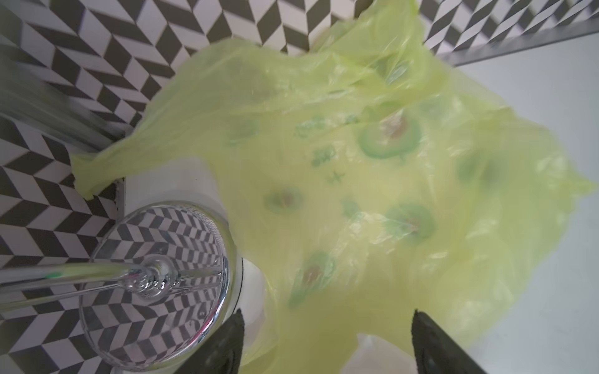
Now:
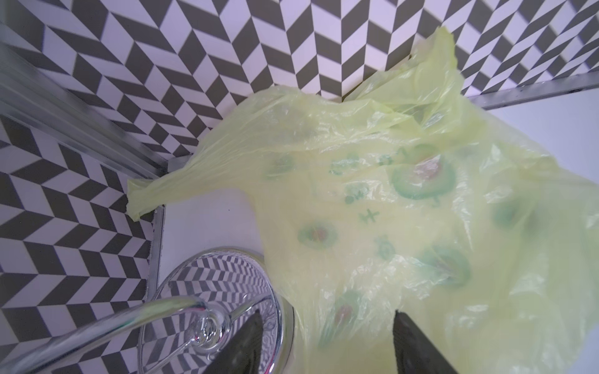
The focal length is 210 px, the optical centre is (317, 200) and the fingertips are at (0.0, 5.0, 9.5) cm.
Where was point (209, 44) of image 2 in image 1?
out of view
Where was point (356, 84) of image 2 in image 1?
[320, 37]
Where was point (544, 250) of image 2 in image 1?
[499, 196]
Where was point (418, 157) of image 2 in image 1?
[383, 114]
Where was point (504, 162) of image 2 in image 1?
[465, 114]
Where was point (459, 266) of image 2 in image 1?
[423, 220]
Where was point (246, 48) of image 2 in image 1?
out of view
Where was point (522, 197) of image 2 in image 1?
[482, 148]
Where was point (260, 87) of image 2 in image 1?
[213, 39]
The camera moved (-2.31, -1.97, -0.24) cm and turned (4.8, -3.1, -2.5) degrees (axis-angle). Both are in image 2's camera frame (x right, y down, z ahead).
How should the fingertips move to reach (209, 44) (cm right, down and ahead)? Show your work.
Match in image 1: out of view, so can't triangulate
Estimated depth ≈ 20.2 cm
Right of the camera ≈ -10.5 cm
Down from the camera ≈ -14.2 cm
Offset = (right, down, depth) − fingertips = (-10.5, -14.2, 20.2) − (0.0, 5.0, 9.5) = (-10.5, -19.2, 10.7) cm
If I closed now, would that point be between the fingertips? no
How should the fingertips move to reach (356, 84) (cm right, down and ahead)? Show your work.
Match in image 1: (320, 37)
Lens distortion: small, but non-square pixels can throw off triangulation
Estimated depth ≈ 25.8 cm
Right of the camera ≈ 4.8 cm
Down from the camera ≈ -13.5 cm
Offset = (right, down, depth) − fingertips = (4.8, -13.5, 25.8) − (0.0, 5.0, 9.5) = (4.8, -18.5, 16.3) cm
If I closed now, would that point be between the fingertips? no
